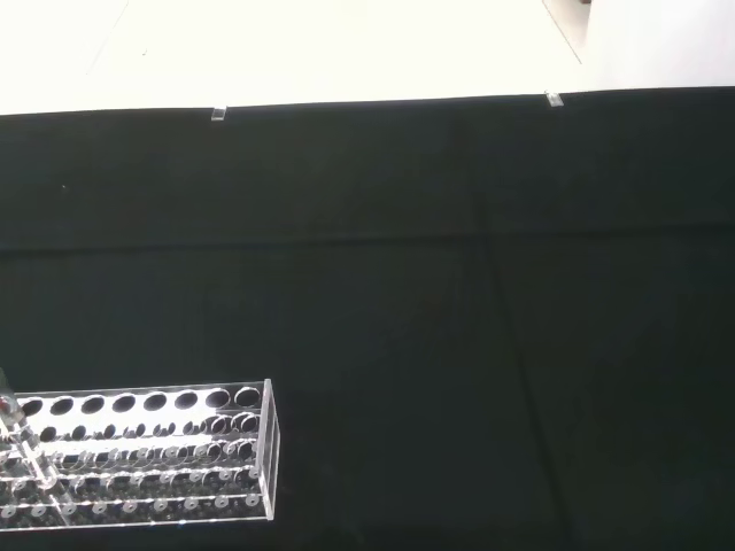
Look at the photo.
- whether the spot at pixel (x=430, y=35) is farther from the viewer than the spot at pixel (x=310, y=108)
True or false?
- true
- When you look at this photo, can you tell me which of the two, the spot at pixel (x=663, y=165) or the spot at pixel (x=279, y=268), is positioned farther away from the camera that took it?
- the spot at pixel (x=663, y=165)
- For this image, determine the depth of the spot at pixel (x=541, y=332).
- 690 millimeters
- Depth to the spot at pixel (x=250, y=20), please.
- 2922 millimeters
